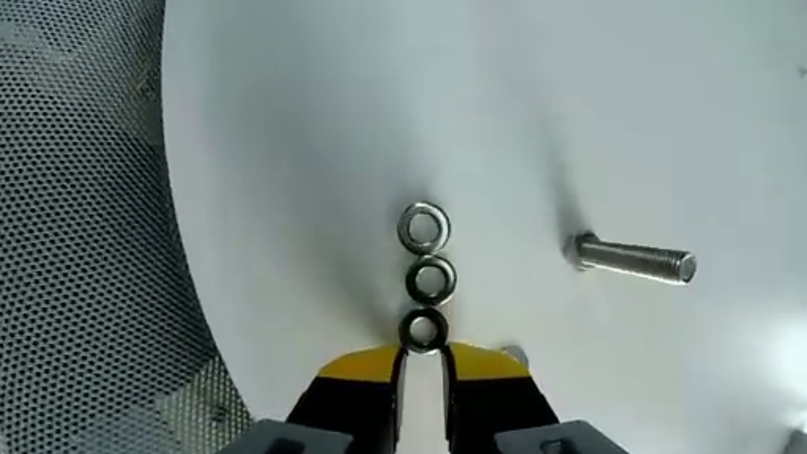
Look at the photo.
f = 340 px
Q1. What's the minimum gripper opening that fits around the small silver washer located at <418, 210>? Report lengths in m.
A1. roughly 0.018 m

